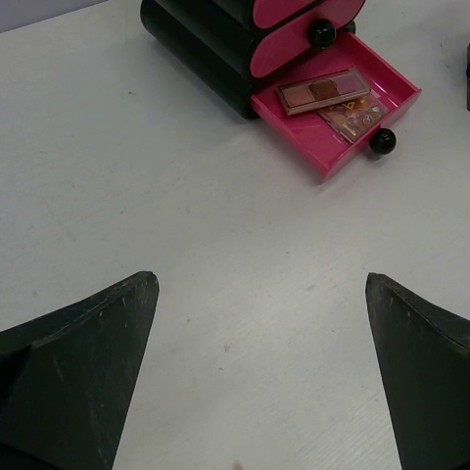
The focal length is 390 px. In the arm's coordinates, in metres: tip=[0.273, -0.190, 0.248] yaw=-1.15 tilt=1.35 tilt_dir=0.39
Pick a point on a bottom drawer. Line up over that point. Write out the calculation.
Bottom drawer: at (305, 131)
Going straight down, the gripper lands at: (242, 367)
Error right in the image ≈ 0.064 m
Error up in the image ≈ 0.268 m
Image right, in the arm's axes = (cos(yaw), sin(yaw)) = (cos(-1.15), sin(-1.15)) = (0.408, -0.913)
Image up, in the arm's axes = (-sin(yaw), cos(yaw)) = (0.913, 0.408)
Move = error right · image right + error up · image up = 0.064 · (0.408, -0.913) + 0.268 · (0.913, 0.408) = (0.271, 0.051) m
Target = tip + move = (0.273, -0.190) + (0.271, 0.051) = (0.544, -0.139) m
Distance to move = √(0.271² + 0.051²) = 0.276 m
Lined up before the move (within 0.02 m)? 0.276 ≥ 0.02, so no
